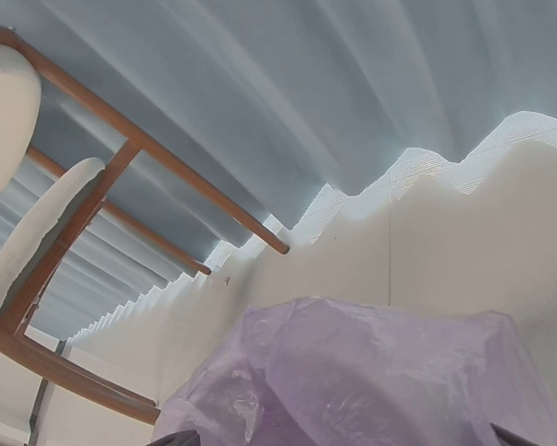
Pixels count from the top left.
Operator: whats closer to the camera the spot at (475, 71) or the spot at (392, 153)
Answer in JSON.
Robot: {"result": "spot at (475, 71)"}
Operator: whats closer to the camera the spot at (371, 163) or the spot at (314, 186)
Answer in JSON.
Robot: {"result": "spot at (371, 163)"}
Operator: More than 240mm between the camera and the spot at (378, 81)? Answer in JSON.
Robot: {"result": true}
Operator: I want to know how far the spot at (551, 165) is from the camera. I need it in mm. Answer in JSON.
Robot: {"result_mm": 355}
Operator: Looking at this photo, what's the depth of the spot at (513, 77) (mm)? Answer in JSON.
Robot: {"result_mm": 381}
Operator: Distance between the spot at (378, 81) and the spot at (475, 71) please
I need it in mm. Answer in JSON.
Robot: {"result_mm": 163}
